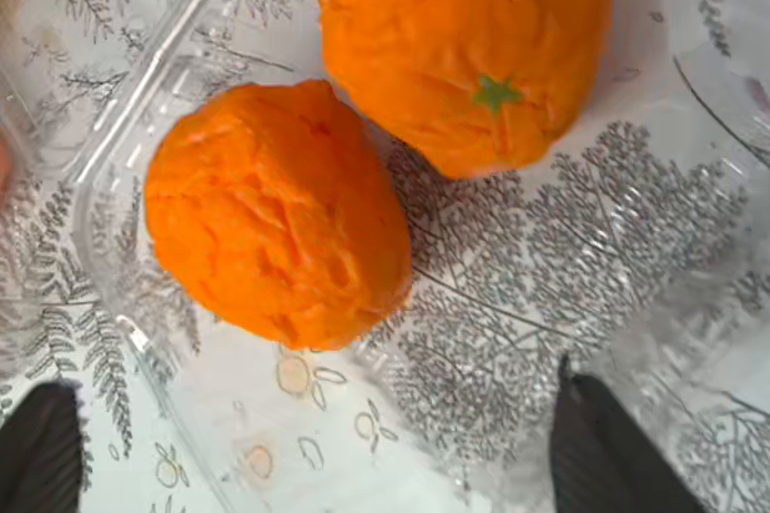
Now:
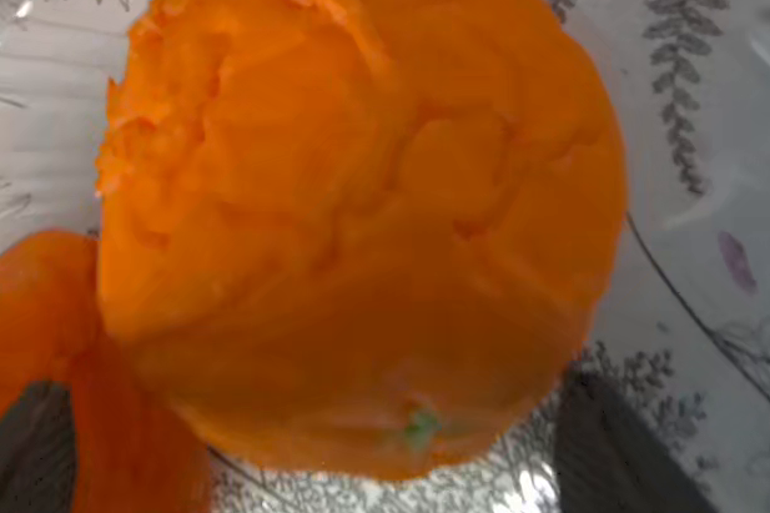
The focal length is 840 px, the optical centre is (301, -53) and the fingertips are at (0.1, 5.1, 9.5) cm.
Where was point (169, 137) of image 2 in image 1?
out of view
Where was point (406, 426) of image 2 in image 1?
[477, 88]
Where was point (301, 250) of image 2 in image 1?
out of view
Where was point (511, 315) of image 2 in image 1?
[527, 16]
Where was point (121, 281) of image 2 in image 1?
[349, 57]
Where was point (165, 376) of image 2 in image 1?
[380, 102]
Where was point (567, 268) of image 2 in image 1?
out of view
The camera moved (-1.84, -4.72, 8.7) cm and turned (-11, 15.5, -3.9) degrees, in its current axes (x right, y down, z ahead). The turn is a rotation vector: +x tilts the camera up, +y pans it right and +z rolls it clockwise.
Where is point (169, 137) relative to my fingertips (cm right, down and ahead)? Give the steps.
In image 1: out of view, so can't triangulate
Depth by eye ~ 9.7 cm
Right of the camera = (x - centre x) * depth / focal length = (169 - 301) * 9.7 / 840 = -1.5 cm
Down from the camera = (y - centre y) * depth / focal length = (137 - (-53)) * 9.7 / 840 = 2.2 cm
From the fingertips = (right, down, depth) - fingertips = (-1.5, 2.2, 9.7) - (0.1, 5.1, 9.5) = (-1.6, -2.9, 0.2) cm
Between the fingers? no
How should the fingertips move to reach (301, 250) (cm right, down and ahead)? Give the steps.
In image 1: out of view, so can't triangulate
Depth by eye ~ 8.9 cm
Right of the camera ~ 0.0 cm
Down from the camera ~ 3.0 cm
From the fingertips = (right, down, depth) - fingertips = (0.0, 3.0, 8.9) - (0.1, 5.1, 9.5) = (-0.1, -2.1, -0.6) cm
Between the fingers? no
